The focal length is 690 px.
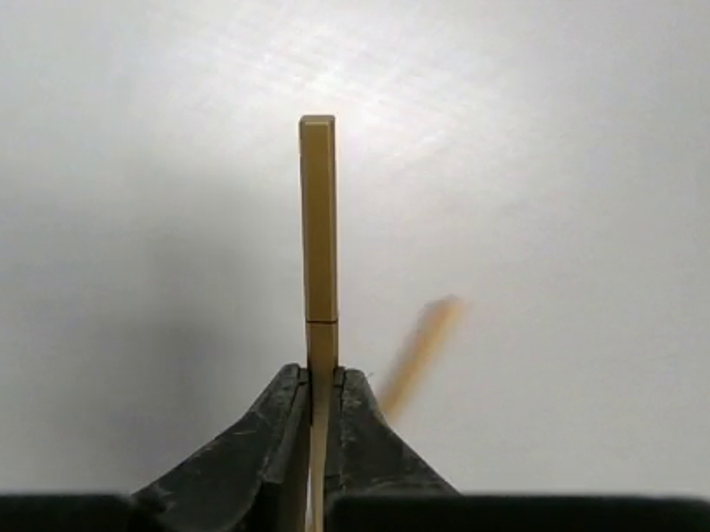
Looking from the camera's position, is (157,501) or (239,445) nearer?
(157,501)

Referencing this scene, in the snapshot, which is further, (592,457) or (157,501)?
(592,457)

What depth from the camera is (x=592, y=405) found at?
0.266 metres

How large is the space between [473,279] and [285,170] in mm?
78

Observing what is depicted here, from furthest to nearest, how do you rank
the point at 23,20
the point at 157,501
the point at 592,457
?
the point at 592,457
the point at 23,20
the point at 157,501

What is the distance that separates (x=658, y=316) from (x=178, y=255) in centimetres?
18.2

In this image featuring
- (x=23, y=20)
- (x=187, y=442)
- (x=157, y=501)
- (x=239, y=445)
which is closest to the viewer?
(x=157, y=501)

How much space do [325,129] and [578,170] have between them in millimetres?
156

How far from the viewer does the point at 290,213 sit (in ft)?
0.769

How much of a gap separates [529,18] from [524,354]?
0.120 meters

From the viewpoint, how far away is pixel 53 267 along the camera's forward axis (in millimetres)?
222

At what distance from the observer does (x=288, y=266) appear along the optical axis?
23.6 centimetres

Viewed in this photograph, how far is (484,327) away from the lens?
25.3 cm

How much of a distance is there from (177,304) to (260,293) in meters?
0.028

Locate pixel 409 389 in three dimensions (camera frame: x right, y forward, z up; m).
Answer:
(0.020, 0.250, -0.046)

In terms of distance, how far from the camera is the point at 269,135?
0.230 m

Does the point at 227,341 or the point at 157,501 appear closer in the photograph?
the point at 157,501

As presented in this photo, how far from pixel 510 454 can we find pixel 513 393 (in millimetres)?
25

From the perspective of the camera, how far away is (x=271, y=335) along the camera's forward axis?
238 mm

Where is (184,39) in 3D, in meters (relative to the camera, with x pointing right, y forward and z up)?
(-0.054, 0.221, 0.072)

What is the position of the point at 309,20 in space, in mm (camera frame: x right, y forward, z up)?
(-15, 228, 80)

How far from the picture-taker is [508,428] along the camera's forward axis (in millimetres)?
260

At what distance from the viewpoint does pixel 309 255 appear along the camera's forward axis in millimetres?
132
